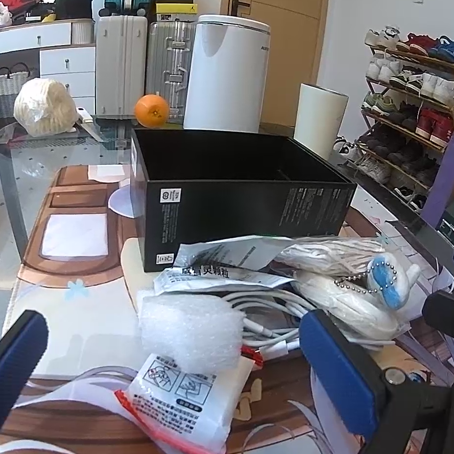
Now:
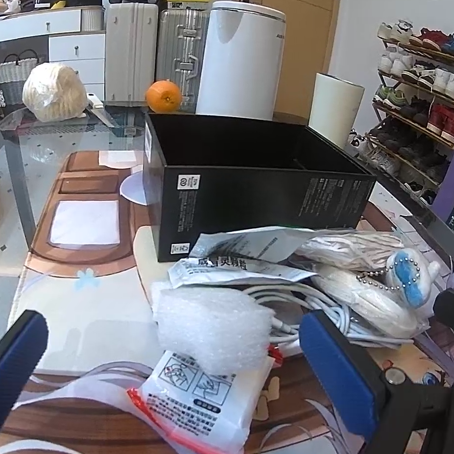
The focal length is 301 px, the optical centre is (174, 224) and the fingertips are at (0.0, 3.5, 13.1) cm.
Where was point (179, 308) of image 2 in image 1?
[159, 314]
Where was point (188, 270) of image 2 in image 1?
[171, 279]
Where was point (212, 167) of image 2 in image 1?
[194, 181]
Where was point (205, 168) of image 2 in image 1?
[187, 182]
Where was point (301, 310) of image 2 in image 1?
[283, 315]
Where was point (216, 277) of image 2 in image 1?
[197, 284]
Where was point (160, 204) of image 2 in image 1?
[144, 217]
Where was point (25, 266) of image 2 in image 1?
[18, 277]
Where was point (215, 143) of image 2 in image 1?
[199, 157]
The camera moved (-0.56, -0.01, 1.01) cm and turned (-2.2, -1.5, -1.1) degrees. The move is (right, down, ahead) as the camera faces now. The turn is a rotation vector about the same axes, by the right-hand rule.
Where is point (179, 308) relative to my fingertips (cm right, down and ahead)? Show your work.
In image 1: (159, 314)
Lens distortion: too large to triangulate
Estimated depth: about 11.5 cm
Right of the camera = (x - centre x) * depth / focal length = (179 - 174) * 11.5 / 301 = 0.2 cm
Down from the camera = (y - centre y) * depth / focal length = (308 - 224) * 11.5 / 301 = 3.2 cm
From the fingertips = (right, down, depth) - fingertips = (0.2, 3.2, 11.5) - (0.0, 3.5, 13.1) = (0.2, -0.3, -1.6) cm
Would closing now pinch that exact spot? yes
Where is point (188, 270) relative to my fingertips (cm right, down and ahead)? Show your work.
In image 1: (171, 279)
Lens distortion: too large to triangulate
Estimated depth: about 16.0 cm
Right of the camera = (x - centre x) * depth / focal length = (188 - 174) * 16.0 / 301 = 0.7 cm
Down from the camera = (y - centre y) * depth / focal length = (270 - 224) * 16.0 / 301 = 2.4 cm
From the fingertips = (right, down, depth) - fingertips = (0.7, 2.4, 16.0) - (0.0, 3.5, 13.1) = (0.7, -1.1, 2.9) cm
Would closing now pinch that exact spot? no
